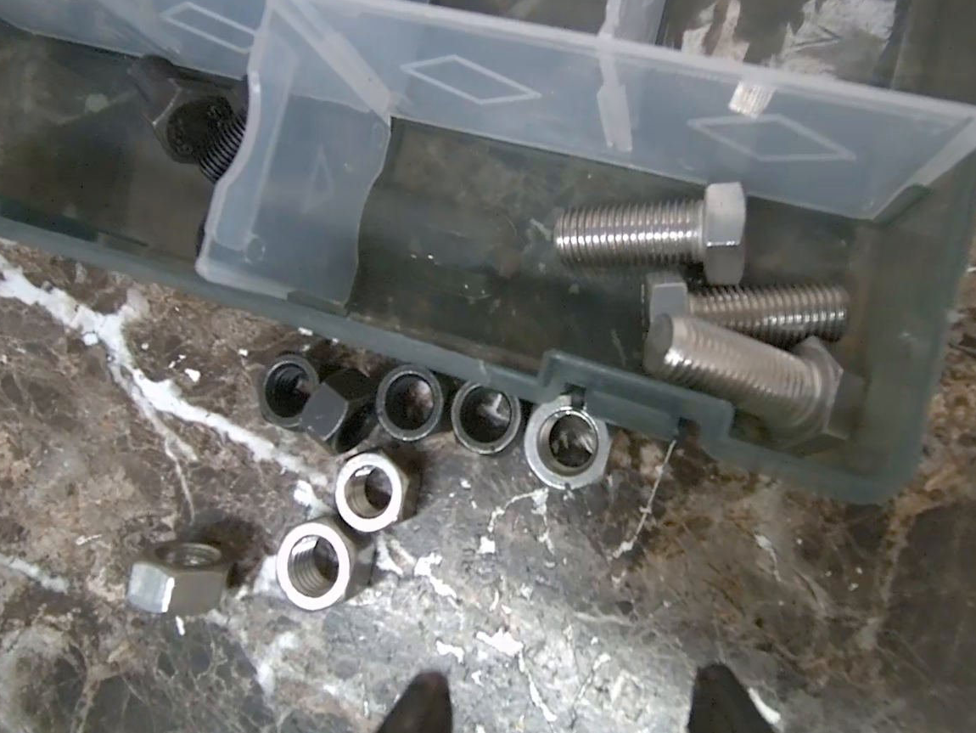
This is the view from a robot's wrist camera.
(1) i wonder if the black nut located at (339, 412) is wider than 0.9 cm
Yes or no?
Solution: yes
